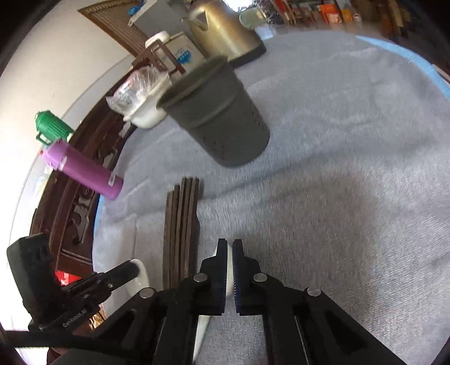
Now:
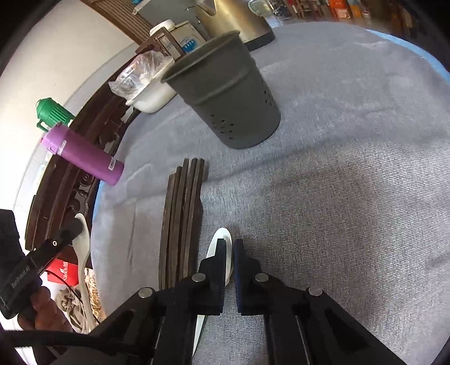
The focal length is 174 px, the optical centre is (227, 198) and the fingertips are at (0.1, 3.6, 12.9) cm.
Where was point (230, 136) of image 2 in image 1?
[221, 156]
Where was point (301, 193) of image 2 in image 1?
[287, 208]
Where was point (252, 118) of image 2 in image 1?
[241, 140]
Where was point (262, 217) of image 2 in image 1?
[252, 232]
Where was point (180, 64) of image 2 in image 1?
[173, 91]
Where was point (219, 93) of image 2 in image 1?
[210, 119]
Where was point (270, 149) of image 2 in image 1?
[259, 167]
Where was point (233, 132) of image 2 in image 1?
[224, 153]
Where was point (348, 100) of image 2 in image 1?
[335, 114]
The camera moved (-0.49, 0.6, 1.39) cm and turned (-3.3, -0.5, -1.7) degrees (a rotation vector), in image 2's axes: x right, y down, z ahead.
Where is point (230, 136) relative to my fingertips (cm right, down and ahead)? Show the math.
Match in image 1: (221, 156)
Lens distortion: small
Without the rotation = (221, 156) rotated by (3.3, 0.5, 1.7) degrees = (224, 145)
Shift in y = 145 − 136 = 9 px, too small to triangulate
Depth by eye ≈ 15.6 cm
Right of the camera ≈ 0.3 cm
Down from the camera ≈ -5.8 cm
From the fingertips = (right, down, depth) − fingertips = (0.3, -5.8, 15.6) − (0.1, 3.6, 12.9) = (0.2, -9.4, 2.7) cm
If I closed now, would that point be between the fingertips? no
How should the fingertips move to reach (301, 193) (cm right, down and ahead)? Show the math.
Match in image 1: (287, 208)
Lens distortion: too large to triangulate
Depth by eye ≈ 12.0 cm
Right of the camera ≈ 5.5 cm
Down from the camera ≈ -0.4 cm
From the fingertips = (right, down, depth) − fingertips = (5.5, -0.4, 12.0) − (0.1, 3.6, 12.9) = (5.4, -4.0, -0.9) cm
If I closed now, would that point be between the fingertips? no
